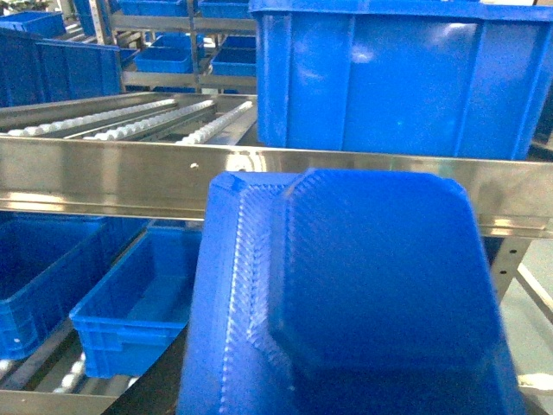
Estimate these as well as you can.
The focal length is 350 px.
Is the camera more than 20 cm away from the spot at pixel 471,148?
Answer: Yes
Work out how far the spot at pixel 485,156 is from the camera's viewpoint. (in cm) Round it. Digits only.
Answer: 41
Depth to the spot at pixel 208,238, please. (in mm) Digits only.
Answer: 76
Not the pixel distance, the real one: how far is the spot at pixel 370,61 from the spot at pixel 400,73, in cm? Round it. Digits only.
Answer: 4
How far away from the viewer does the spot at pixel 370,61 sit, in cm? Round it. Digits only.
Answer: 38
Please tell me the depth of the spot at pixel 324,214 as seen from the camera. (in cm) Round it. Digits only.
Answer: 7
